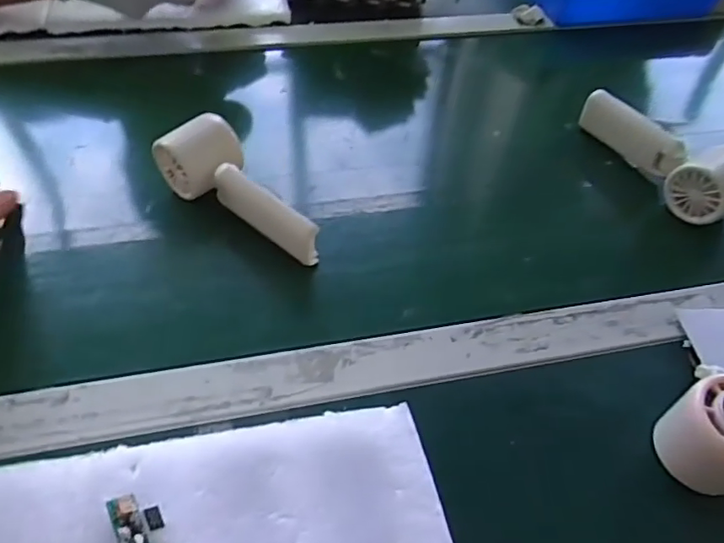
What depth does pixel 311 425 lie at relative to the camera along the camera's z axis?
1.070 feet

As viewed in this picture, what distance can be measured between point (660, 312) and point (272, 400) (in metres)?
0.301

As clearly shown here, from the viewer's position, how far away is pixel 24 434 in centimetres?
33.9

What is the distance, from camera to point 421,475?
1.030 feet

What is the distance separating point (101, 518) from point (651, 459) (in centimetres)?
32.8

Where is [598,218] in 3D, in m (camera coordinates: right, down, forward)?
(0.240, -0.054, 0.578)

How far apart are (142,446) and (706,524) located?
34.2 cm

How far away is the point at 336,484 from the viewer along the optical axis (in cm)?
30.8

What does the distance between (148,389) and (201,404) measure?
35mm

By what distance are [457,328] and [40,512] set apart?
28.0 cm

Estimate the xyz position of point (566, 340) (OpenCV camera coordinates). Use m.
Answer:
(0.148, 0.050, 0.411)

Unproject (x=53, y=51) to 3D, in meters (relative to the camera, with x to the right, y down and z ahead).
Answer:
(-0.342, -0.243, 0.619)

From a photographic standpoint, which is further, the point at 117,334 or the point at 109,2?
the point at 109,2

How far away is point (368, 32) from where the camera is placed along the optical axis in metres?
0.665

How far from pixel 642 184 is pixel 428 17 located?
0.366m

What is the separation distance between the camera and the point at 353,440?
32.3 centimetres

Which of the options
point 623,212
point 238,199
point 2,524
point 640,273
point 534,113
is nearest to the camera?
point 2,524

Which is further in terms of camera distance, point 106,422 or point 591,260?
point 591,260

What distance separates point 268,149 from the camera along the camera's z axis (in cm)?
94.5

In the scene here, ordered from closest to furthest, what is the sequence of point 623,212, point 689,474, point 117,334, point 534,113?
point 689,474 < point 117,334 < point 623,212 < point 534,113

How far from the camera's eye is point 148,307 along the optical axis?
40.5 cm

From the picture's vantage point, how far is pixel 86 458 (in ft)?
0.999

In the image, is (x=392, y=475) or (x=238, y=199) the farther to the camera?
(x=238, y=199)
